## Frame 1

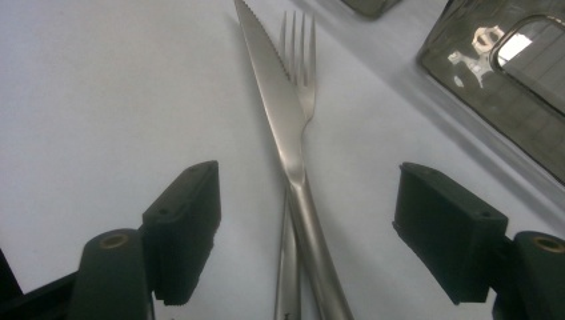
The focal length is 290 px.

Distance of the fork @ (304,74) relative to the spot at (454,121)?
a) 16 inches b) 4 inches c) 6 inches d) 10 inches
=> b) 4 inches
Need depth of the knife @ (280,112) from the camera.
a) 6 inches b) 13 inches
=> a) 6 inches
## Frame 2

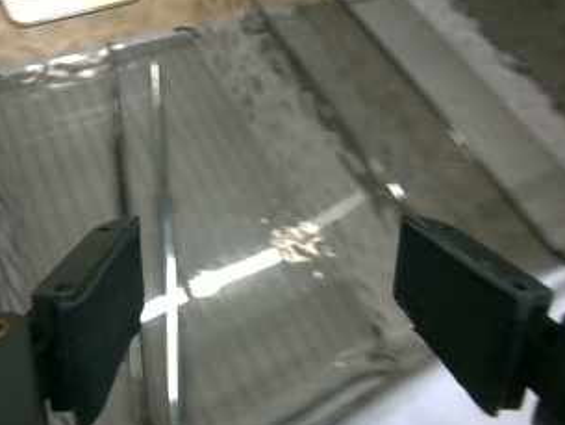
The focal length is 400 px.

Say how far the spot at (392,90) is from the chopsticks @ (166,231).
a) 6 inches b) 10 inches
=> a) 6 inches
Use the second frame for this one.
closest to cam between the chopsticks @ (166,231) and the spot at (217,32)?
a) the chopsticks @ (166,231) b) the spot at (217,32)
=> a) the chopsticks @ (166,231)
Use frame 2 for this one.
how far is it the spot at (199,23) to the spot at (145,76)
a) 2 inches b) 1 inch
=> a) 2 inches
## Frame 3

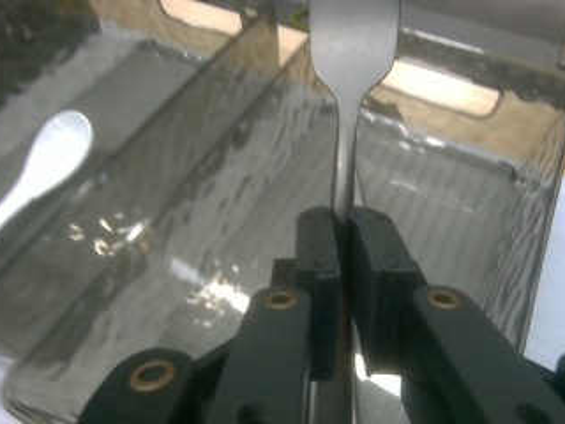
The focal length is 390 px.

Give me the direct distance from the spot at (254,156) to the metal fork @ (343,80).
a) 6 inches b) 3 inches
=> a) 6 inches
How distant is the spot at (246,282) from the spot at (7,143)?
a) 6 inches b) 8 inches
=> b) 8 inches
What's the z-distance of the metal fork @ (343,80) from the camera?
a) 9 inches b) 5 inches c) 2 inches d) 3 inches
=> d) 3 inches
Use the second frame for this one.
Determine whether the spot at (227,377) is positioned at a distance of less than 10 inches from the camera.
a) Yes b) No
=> a) Yes
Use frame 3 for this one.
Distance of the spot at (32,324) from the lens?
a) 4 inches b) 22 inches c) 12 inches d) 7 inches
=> d) 7 inches
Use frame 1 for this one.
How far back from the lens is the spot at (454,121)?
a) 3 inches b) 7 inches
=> b) 7 inches
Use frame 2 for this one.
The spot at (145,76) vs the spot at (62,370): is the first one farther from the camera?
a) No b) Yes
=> b) Yes
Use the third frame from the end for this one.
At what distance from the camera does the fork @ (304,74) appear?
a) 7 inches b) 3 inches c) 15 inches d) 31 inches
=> a) 7 inches
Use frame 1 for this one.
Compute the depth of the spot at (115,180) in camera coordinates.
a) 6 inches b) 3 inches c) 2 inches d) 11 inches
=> a) 6 inches
